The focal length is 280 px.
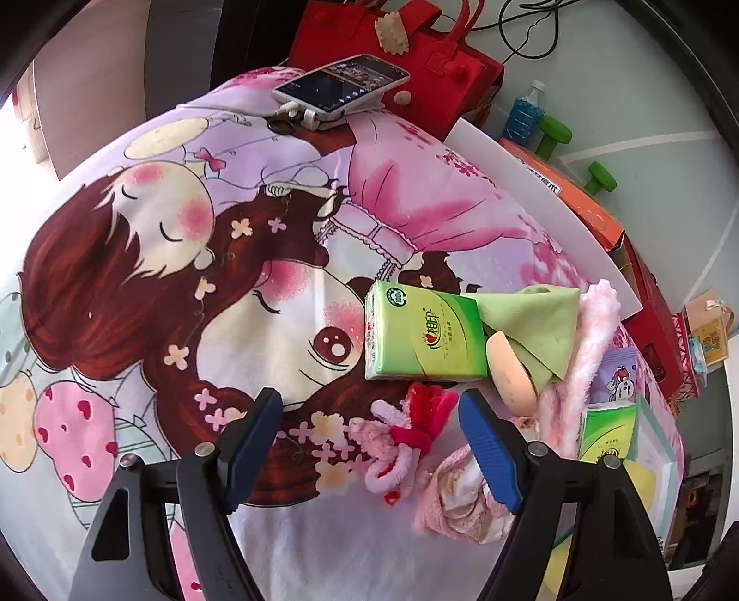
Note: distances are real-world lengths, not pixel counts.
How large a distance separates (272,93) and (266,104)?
0.070 feet

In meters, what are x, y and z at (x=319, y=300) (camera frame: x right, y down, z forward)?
(-0.026, -0.010, 0.149)

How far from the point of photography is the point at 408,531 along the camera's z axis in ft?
0.365

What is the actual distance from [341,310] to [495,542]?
0.169 m

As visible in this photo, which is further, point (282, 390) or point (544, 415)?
point (544, 415)

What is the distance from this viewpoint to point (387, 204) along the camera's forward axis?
0.200 meters

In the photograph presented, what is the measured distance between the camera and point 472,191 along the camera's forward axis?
0.844 ft

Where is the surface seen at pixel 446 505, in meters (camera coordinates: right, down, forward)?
(0.035, 0.084, 0.104)

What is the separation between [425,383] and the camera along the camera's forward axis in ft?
0.482

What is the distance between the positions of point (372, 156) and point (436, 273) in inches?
5.00

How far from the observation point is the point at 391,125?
0.267 metres

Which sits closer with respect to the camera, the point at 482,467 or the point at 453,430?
the point at 482,467

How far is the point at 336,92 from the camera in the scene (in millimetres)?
212

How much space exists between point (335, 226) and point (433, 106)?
0.275 m

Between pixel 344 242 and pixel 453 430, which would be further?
pixel 344 242

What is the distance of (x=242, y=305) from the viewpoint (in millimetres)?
132

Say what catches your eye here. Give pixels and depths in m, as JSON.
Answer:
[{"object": "crumpled pink cloth", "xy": [462, 504], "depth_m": 0.105}, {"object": "green cloth", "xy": [531, 319], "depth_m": 0.157}, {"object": "fluffy pink strip", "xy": [587, 352], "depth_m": 0.147}, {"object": "phone", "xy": [342, 83], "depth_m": 0.218}, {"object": "round puff", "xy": [508, 370], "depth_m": 0.131}, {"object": "green tissue pack", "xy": [425, 338], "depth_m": 0.135}]

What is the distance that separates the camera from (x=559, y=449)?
0.140 m
